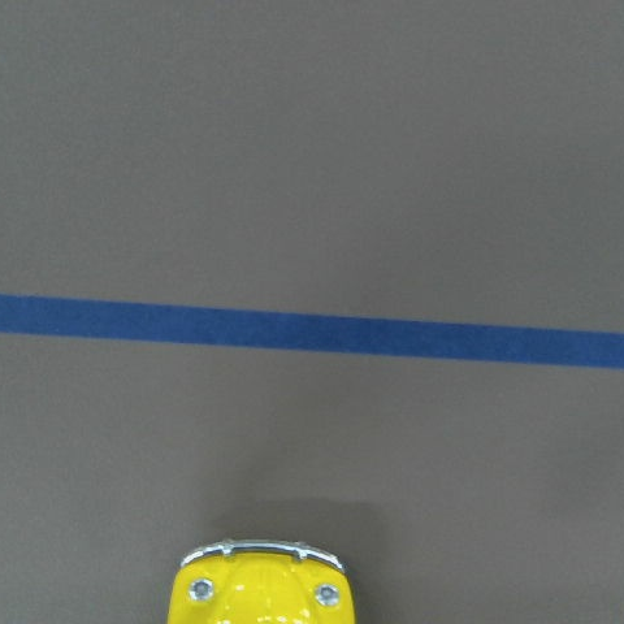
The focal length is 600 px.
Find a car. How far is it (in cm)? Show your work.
Position in the image: (232, 581)
Edge pixels: (174, 581), (347, 581)
Apparent span = 347 − 174 = 173 px
Actual span ≈ 4.5 cm
Depth = focal length × actual span / apparent span = 600 × 4.5 / 173 = 15.6 cm
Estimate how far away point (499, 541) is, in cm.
18.0
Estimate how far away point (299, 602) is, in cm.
15.1
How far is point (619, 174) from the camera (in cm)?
17.3
